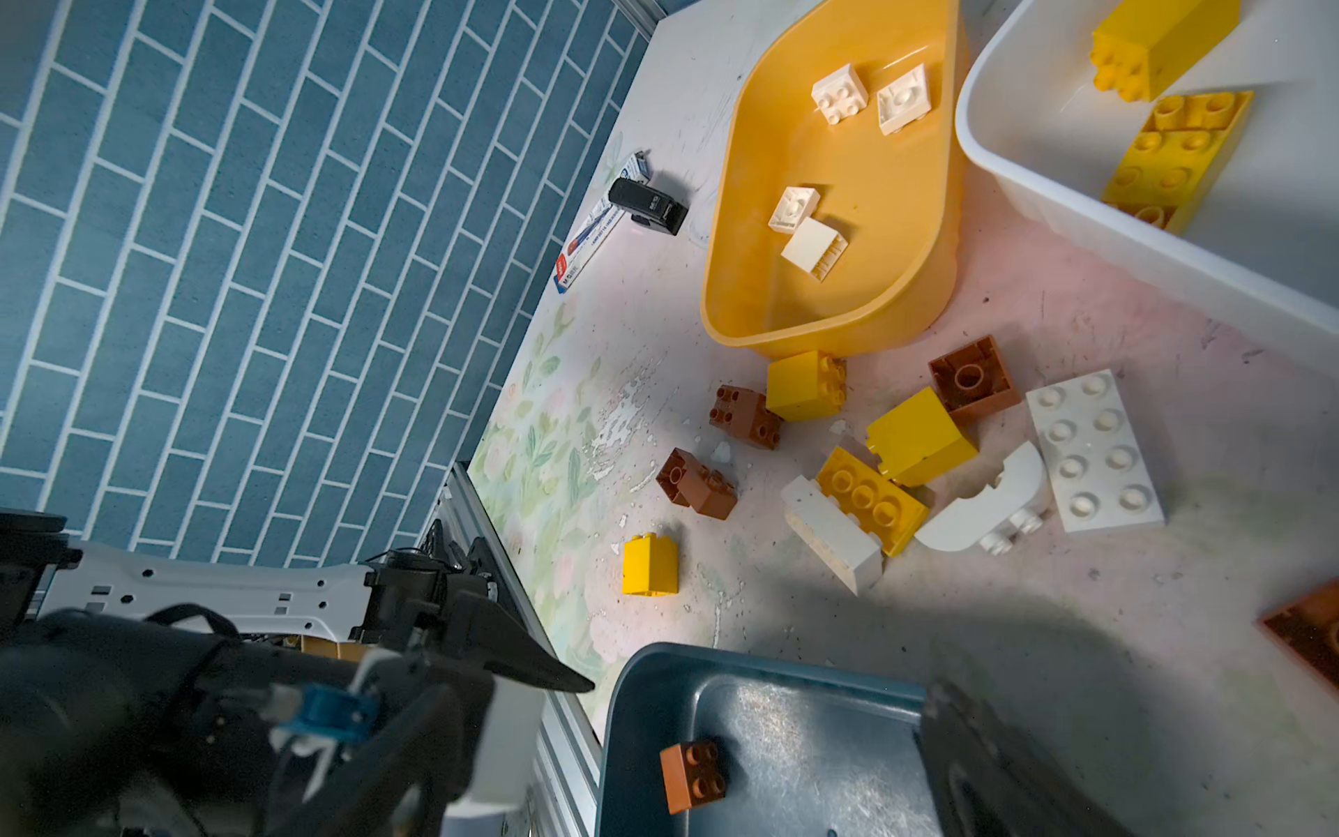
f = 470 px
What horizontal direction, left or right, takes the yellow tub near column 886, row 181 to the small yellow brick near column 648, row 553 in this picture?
left
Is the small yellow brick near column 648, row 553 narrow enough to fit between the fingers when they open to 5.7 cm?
yep
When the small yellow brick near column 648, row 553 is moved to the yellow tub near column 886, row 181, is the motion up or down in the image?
up
